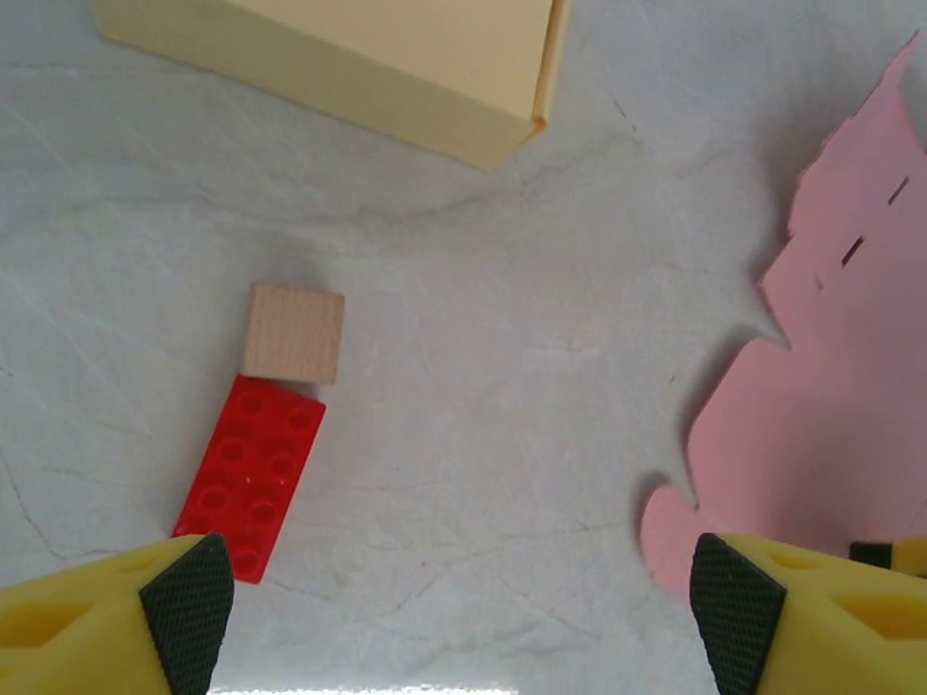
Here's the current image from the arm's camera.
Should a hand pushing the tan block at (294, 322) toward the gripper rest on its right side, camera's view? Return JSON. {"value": "no"}
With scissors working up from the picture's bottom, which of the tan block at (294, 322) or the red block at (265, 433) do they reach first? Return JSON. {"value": "the red block"}
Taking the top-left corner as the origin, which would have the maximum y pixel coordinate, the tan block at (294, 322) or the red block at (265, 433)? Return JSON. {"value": "the red block"}
